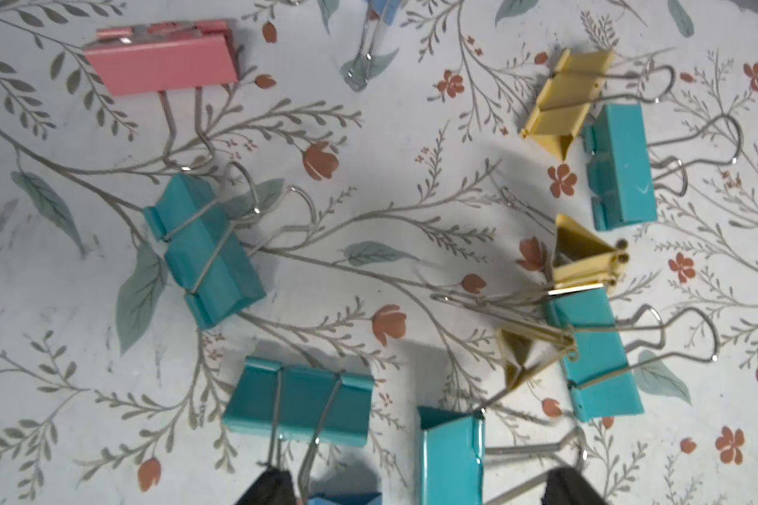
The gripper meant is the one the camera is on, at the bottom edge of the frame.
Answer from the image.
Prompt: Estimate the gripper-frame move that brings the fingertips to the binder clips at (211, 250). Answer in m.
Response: left: 0.073, up: 0.025, forward: 0.070

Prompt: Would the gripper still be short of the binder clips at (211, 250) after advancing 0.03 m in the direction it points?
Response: Yep

